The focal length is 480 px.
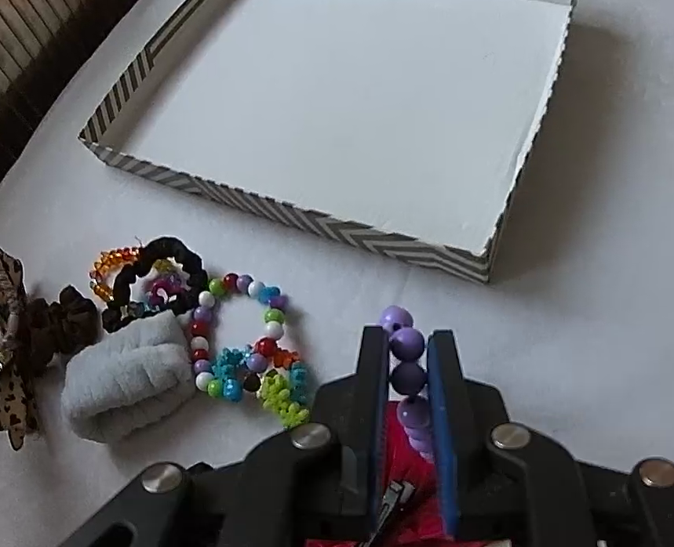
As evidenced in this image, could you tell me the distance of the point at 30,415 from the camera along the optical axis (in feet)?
0.840

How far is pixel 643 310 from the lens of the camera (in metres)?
0.189

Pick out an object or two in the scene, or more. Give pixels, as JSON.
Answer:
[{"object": "purple bead bracelet", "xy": [406, 358]}]

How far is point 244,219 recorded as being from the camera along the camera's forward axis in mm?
283

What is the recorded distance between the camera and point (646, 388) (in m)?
0.174

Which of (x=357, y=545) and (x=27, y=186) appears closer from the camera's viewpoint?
(x=357, y=545)

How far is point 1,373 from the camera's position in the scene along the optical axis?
26.1 centimetres

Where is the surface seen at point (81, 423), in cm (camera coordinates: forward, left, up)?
(21.5, 13.3, -8.0)

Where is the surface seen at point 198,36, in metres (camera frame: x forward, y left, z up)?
(0.401, 0.136, 0.217)

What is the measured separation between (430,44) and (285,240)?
174 millimetres

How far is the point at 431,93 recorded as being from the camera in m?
0.284

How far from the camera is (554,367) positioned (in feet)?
0.634

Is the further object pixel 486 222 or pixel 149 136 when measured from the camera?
pixel 149 136

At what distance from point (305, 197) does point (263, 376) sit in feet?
0.356

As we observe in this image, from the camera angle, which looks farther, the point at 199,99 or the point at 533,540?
the point at 199,99

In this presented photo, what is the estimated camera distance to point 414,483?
0.566ft

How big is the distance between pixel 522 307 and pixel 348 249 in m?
0.093

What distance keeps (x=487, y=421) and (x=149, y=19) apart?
554 mm
